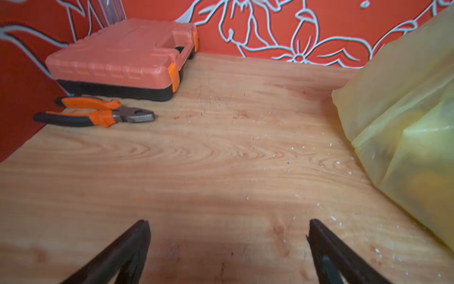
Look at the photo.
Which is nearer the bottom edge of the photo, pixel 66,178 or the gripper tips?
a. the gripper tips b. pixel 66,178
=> a
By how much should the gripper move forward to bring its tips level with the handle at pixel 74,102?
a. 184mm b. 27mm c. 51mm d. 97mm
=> a
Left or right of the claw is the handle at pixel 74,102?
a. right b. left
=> b
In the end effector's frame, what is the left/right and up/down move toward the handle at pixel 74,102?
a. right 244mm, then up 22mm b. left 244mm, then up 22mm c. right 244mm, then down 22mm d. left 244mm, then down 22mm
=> b
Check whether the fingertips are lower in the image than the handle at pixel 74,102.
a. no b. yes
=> b
